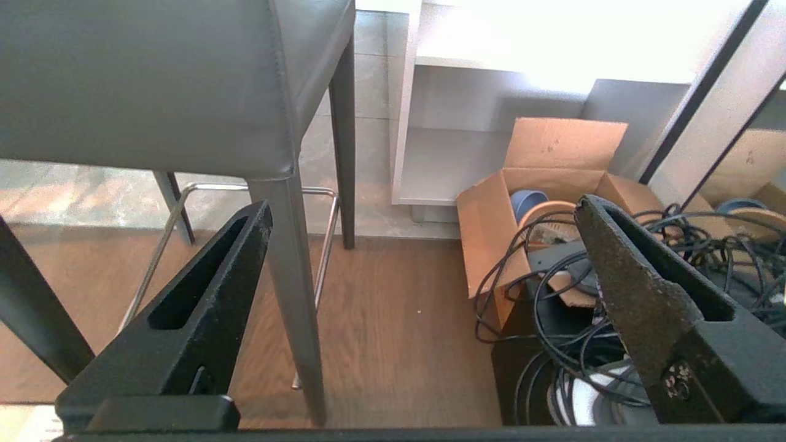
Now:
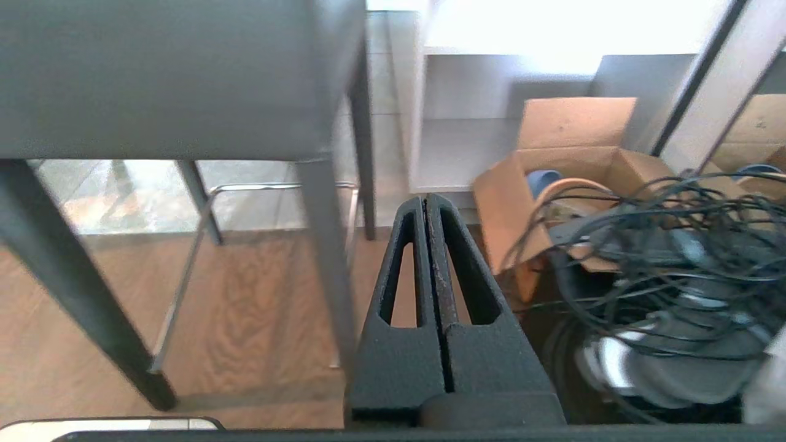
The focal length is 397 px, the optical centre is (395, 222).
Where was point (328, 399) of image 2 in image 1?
[289, 417]
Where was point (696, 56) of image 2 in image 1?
[690, 87]
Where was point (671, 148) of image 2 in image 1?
[659, 176]
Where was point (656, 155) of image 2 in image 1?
[644, 182]
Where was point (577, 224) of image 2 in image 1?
[560, 250]
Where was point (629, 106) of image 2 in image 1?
[619, 131]
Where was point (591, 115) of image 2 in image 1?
[581, 138]
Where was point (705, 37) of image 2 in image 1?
[700, 67]
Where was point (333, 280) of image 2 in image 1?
[292, 302]
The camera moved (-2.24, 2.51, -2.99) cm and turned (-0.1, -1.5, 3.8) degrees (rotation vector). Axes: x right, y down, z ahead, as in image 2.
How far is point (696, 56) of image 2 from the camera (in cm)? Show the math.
Match in image 1: (690, 87)
Lens distortion: small
Without the rotation = (690, 87) rotated by (0.1, 1.5, -3.8) degrees = (697, 64)
Parallax in y = 64 - 56 = 8 px, too small to triangulate
Estimated depth ≈ 75.4 cm
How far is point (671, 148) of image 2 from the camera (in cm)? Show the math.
Match in image 1: (659, 176)
Lens distortion: small
Without the rotation = (659, 176) rotated by (0.1, 1.5, -3.8) degrees = (671, 156)
Parallax in y = 156 - 148 = 8 px, too small to triangulate
Estimated depth ≈ 85.8 cm
